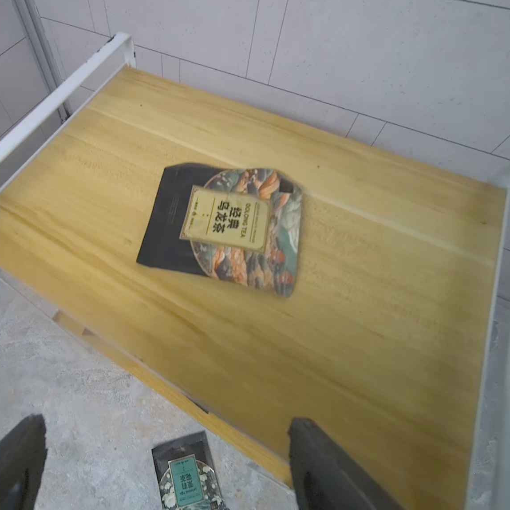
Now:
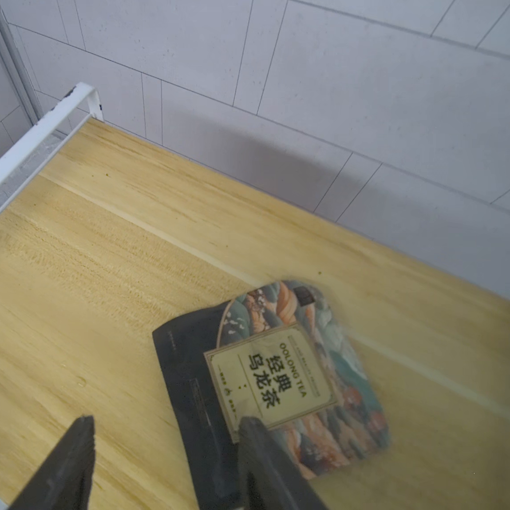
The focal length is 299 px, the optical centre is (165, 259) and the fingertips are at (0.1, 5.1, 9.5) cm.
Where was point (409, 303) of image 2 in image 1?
[392, 185]
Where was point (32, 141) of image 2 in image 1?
[83, 74]
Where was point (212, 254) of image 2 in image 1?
[229, 156]
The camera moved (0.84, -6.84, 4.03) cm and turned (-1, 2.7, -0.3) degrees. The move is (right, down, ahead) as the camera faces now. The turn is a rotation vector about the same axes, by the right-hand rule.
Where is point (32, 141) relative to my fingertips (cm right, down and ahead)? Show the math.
Same point in image 1: (83, 74)
Lens distortion: small, but non-square pixels can throw off triangulation
Depth by eye ≈ 18.0 cm
Right of the camera ≈ -8.0 cm
Down from the camera ≈ -6.7 cm
From the fingertips = (right, down, depth) - fingertips = (-8.0, -6.7, 18.0) - (0.1, 5.1, 9.5) = (-8.1, -11.8, 8.5) cm
Would the fingertips close on that exact spot? no
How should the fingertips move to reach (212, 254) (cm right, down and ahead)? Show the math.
Same point in image 1: (229, 156)
Lens distortion: small, but non-square pixels can throw off triangulation
Depth by eye ≈ 17.2 cm
Right of the camera = (x - centre x) * depth / focal length = (212 - 165) * 17.2 / 299 = 2.7 cm
Down from the camera = (y - centre y) * depth / focal length = (254 - 259) * 17.2 / 299 = -0.3 cm
From the fingertips = (right, down, depth) - fingertips = (2.7, -0.3, 17.2) - (0.1, 5.1, 9.5) = (2.6, -5.4, 7.7) cm
Would the fingertips close on that exact spot? no
